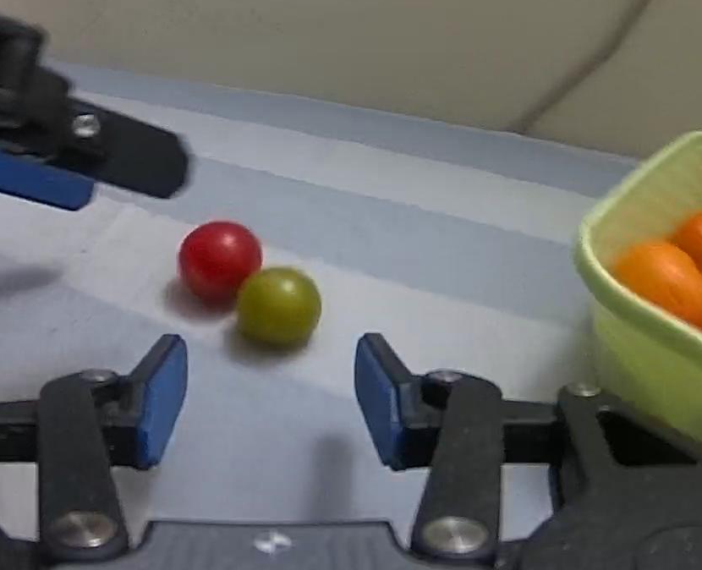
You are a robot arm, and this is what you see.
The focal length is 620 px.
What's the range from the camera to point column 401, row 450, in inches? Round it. 4 inches
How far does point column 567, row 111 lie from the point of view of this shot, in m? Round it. 0.38 meters
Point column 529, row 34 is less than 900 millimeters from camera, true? yes
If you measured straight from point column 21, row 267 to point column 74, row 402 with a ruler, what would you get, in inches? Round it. 7 inches
